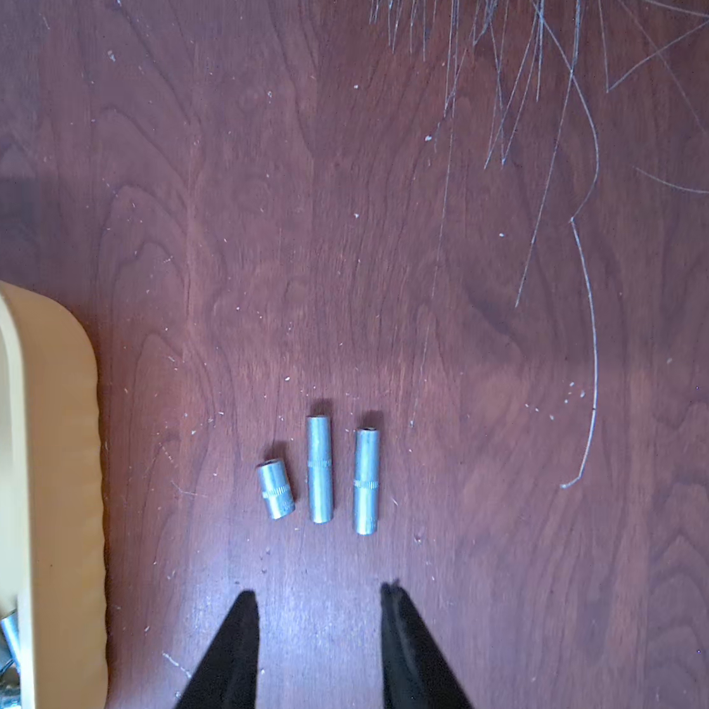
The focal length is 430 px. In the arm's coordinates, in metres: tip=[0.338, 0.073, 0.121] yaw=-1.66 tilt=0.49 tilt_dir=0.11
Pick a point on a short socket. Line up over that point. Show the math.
Short socket: pixel (272, 471)
Where the gripper would land: (354, 496)
Offset right in the picture ~ -0.038 m
Offset up in the picture ~ 0.011 m
Picture right, in the arm's axes = (cos(yaw), sin(yaw)) = (cos(-1.66), sin(-1.66)) = (-0.089, -0.996)
Picture up, in the arm's axes = (-sin(yaw), cos(yaw)) = (0.996, -0.089)
Move = offset right * picture right + offset up * picture up = -0.038 * (-0.089, -0.996) + 0.011 * (0.996, -0.089) = (0.014, 0.037) m
Goal = tip + move = (0.338, 0.073) + (0.014, 0.037) = (0.352, 0.110) m
Distance to move = sqrt(0.014**2 + 0.037**2) = 0.040 m
Lined up to begin with (within 0.02 m)? 0.040 >= 0.02, so no
